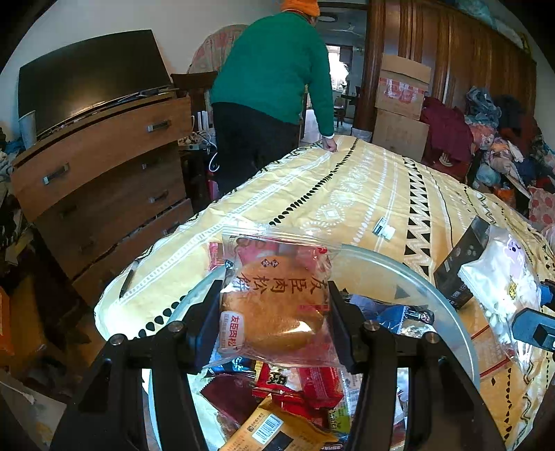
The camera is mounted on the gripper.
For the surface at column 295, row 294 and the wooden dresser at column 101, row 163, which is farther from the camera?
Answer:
wooden dresser at column 101, row 163
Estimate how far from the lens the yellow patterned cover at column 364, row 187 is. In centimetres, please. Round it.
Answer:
67
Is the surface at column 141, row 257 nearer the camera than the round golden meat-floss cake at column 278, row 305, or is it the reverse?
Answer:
round golden meat-floss cake at column 278, row 305
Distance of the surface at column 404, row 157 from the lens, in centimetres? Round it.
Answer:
109
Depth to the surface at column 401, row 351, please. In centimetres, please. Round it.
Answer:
6
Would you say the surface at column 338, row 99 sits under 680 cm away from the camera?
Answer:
yes
